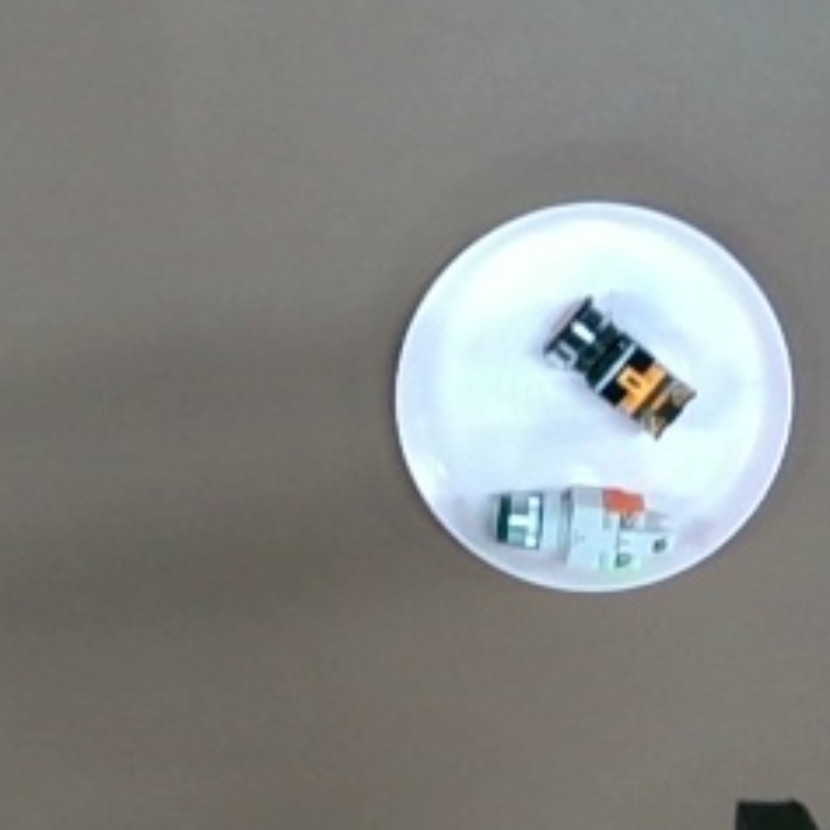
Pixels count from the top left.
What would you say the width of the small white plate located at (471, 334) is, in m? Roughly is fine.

Approx. 0.19m.

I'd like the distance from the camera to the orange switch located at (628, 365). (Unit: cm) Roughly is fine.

Approx. 62cm.

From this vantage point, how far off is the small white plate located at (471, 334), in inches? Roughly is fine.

Approx. 26in.

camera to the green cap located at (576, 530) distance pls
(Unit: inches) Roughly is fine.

Approx. 25in.

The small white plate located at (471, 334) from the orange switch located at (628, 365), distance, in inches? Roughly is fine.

Approx. 3in.

